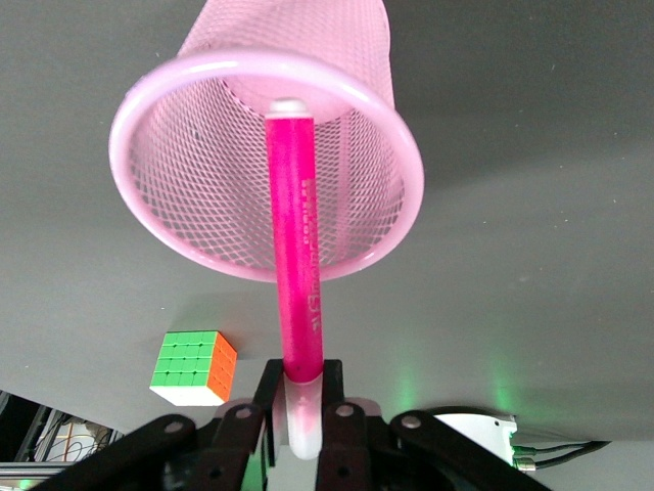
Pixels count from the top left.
If you stretched a string from the spot at pixel [422, 207] straight to the magenta-pink marker at [297, 257], how long would it be in metres? Use a full sentence. Measured point to point, the spot at pixel [422, 207] and the magenta-pink marker at [297, 257] are 0.151 meters apart.
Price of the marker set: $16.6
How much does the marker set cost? $16.6
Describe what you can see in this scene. A black gripper is at the bottom of the view, with a bright pink marker upright between its fingers. Behind it, a pale pink mesh container and a puzzle cube with green, orange and white sides sit on a grey surface. Some cables and a white object with green light are near the lower right.
What's farther from the viewpoint: the magenta-pink marker at [297, 257] or the spot at pixel [422, 207]? Use a full sentence. Ranking the magenta-pink marker at [297, 257] and the spot at pixel [422, 207] by depth, the farther comes out as the spot at pixel [422, 207].
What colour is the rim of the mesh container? Pale pink
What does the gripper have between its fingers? The gripper is holding a bright pink marker.
Which is farther out, the spot at pixel [415, 147] or the spot at pixel [88, 16]? Use a full sentence. Between the spot at pixel [415, 147] and the spot at pixel [88, 16], the one lying at greater depth is the spot at pixel [88, 16].
